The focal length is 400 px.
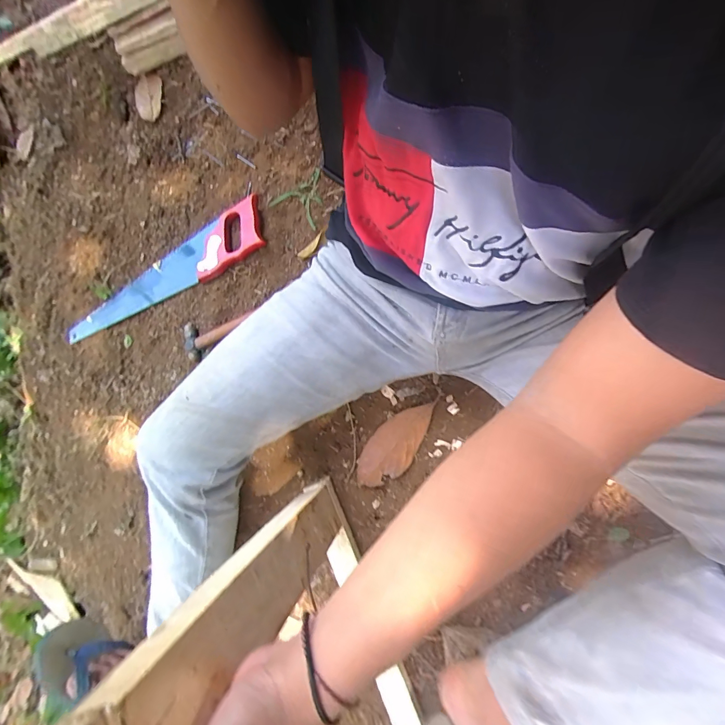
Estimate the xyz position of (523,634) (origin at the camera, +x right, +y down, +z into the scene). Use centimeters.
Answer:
(16.3, 27.5, 40.3)

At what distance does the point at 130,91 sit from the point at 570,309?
884mm

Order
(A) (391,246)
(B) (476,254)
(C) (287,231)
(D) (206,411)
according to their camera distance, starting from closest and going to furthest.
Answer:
(B) (476,254), (A) (391,246), (D) (206,411), (C) (287,231)

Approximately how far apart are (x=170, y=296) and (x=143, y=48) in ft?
1.485

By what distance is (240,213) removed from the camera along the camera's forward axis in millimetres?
652

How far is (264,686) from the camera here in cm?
21.1

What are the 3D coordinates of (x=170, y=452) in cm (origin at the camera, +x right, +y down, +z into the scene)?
(-22.8, 10.7, 47.3)

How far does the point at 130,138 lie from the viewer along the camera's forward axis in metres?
0.767

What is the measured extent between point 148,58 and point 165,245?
356 mm

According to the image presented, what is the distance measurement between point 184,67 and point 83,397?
2.147ft

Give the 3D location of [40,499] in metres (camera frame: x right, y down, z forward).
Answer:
(-0.943, 0.401, 1.166)

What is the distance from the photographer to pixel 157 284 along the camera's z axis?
0.708m

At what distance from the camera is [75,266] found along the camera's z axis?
2.655 feet

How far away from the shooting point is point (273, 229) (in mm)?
662

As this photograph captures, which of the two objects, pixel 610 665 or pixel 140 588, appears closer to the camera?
pixel 610 665

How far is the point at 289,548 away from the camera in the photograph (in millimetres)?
382

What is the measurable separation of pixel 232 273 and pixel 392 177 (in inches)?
16.72

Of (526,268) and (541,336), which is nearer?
(526,268)

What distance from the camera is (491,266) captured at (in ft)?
1.046

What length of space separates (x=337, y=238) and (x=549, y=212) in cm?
26.3

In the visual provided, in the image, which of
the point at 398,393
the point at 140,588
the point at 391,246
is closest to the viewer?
the point at 391,246

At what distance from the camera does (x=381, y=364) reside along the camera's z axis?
0.488m

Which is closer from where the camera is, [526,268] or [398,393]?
[526,268]
